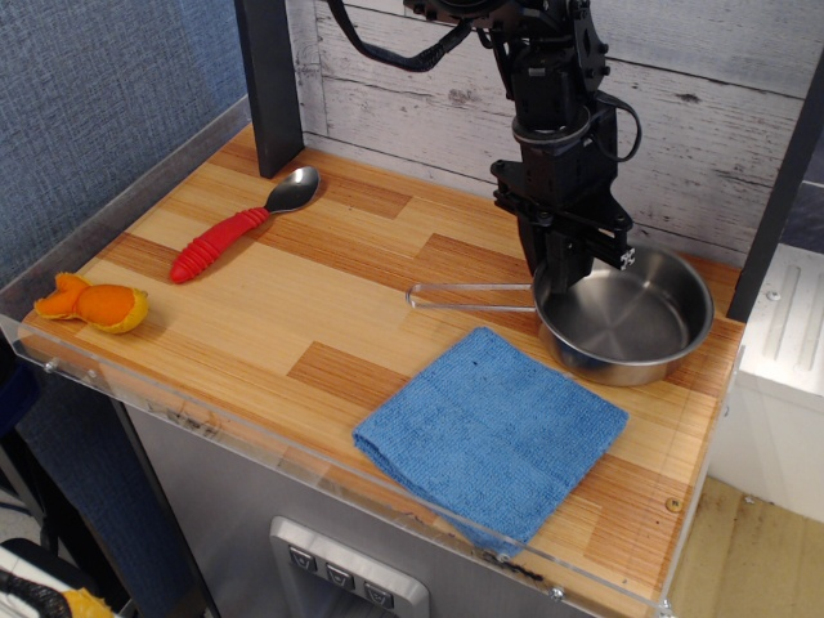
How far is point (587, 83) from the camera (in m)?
0.38
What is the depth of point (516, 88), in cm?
39.1
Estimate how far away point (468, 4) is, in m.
0.30
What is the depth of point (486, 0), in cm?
29.6
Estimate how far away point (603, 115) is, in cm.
41.1
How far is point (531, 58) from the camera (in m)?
0.39
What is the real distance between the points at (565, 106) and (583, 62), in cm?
2.4
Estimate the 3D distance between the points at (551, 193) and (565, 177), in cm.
1.3
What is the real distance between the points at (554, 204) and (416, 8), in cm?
14.2
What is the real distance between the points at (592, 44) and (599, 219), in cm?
8.8
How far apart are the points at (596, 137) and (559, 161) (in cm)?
2.8
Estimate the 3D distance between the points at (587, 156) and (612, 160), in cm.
2.2
